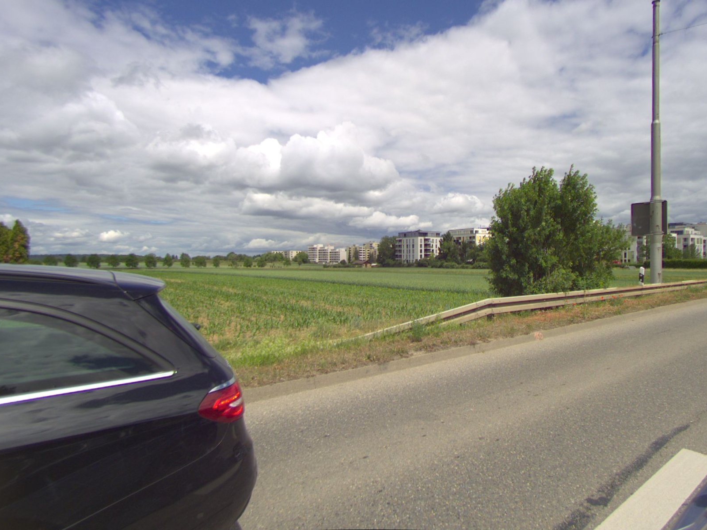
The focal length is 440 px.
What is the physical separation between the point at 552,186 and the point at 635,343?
4.03 meters

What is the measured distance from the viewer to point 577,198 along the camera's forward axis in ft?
34.5

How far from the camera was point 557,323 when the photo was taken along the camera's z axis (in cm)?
869

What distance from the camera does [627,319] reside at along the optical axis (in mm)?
10303

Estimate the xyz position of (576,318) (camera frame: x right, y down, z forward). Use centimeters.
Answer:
(482, 110, 925)

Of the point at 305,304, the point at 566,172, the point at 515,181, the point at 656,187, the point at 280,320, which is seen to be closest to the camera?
the point at 566,172

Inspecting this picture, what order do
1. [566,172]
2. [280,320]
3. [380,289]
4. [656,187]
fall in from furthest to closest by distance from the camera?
[380,289] → [280,320] → [656,187] → [566,172]

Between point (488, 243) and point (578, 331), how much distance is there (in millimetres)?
3090

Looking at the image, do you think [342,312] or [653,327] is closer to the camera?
[653,327]

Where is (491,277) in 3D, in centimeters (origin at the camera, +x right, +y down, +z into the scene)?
(345, 29, 1080)

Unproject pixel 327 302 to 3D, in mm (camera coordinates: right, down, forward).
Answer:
(-1533, 2209, 26731)

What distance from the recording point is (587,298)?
11.1 metres

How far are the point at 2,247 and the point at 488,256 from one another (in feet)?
60.2

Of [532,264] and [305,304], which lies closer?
[532,264]

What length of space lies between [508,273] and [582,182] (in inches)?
113

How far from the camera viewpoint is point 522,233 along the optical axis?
10.3m

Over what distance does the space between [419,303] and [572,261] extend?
13.1 metres

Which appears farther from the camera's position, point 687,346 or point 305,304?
point 305,304

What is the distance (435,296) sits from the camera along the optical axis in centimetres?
2939

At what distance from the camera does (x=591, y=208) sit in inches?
424

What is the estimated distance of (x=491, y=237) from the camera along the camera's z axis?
10.8m

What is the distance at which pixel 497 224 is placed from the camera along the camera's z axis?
427 inches

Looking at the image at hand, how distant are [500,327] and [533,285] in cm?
315
